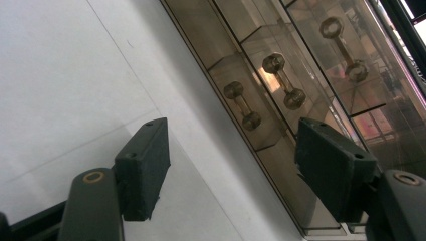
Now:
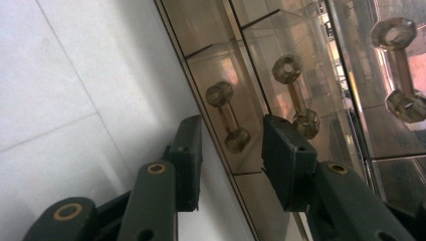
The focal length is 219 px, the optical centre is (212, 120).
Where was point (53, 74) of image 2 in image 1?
[133, 90]
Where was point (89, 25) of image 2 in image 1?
[147, 60]
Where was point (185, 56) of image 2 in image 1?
[207, 69]
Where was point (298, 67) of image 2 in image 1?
[279, 61]
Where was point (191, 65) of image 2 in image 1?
[212, 74]
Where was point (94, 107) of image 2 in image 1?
[155, 106]
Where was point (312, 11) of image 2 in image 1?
[282, 23]
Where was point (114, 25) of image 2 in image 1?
[159, 57]
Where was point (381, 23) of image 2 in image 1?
[321, 23]
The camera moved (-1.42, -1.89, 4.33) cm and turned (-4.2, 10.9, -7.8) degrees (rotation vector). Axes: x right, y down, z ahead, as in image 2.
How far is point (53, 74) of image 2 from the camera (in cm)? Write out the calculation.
Same point in image 1: (133, 90)
Lens distortion: small
Corrected for the turn = (133, 90) rotated by (4.2, -10.9, 7.8) degrees = (87, 55)
Shift in x = 87 − 53 = 34 px
Pixels from centre = 87 − 212 = -125 px
Depth = (focal length × move right − pixels from centre × move ahead) ÷ shift = (219 × (-1.42) − (-125) × 4.33) ÷ 34 = (-310.98 − (-541.25)) ÷ 34 = 230.27 ÷ 34 = 6.8 cm
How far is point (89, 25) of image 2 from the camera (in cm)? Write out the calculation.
Same point in image 1: (147, 60)
Lens distortion: small
Corrected for the turn = (147, 60) rotated by (4.2, -10.9, 7.8) degrees = (107, 25)
Shift in x = 107 − 89 = 18 px
Pixels from centre = 107 − 212 = -105 px
Depth = (focal length × move right − pixels from centre × move ahead) ÷ shift = (219 × (-1.42) − (-105) × 4.33) ÷ 18 = (-310.98 − (-454.65)) ÷ 18 = 143.67 ÷ 18 = 8.0 cm
